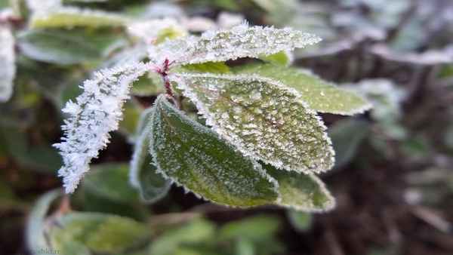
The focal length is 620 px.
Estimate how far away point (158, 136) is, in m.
0.116
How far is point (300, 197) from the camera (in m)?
0.125
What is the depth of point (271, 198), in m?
0.116
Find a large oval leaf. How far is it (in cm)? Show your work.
Position in the image: (261, 119)
Edges: (178, 74), (332, 158)
Size in pixels = sqrt((332 - 178)**2 + (158 - 74)**2) = 175 px
Actual size ~ 3.2 cm
Depth = focal length * actual size / size in pixels = 620 * 3.2 / 175 = 11.3 cm
